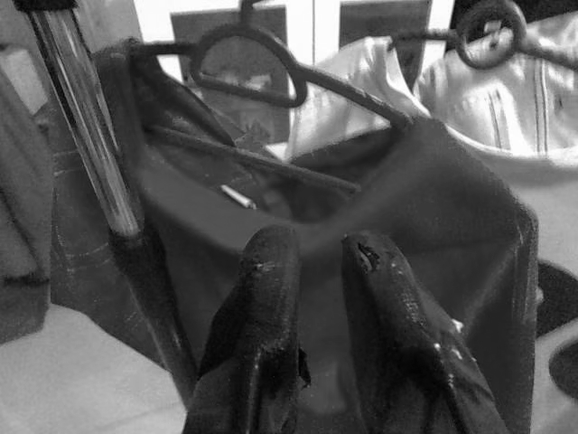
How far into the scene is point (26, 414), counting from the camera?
Its depth is about 88.9 cm.
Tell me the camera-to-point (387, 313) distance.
It's roughly 6.3 cm from the lens.
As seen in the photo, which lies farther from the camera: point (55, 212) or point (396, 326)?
Probably point (55, 212).
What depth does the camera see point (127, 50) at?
21.0 cm or so.
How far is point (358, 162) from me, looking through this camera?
That's 20.5 cm.
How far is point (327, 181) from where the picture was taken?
It's 20.3 cm away.
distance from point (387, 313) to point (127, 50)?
Approximately 21.5 cm.
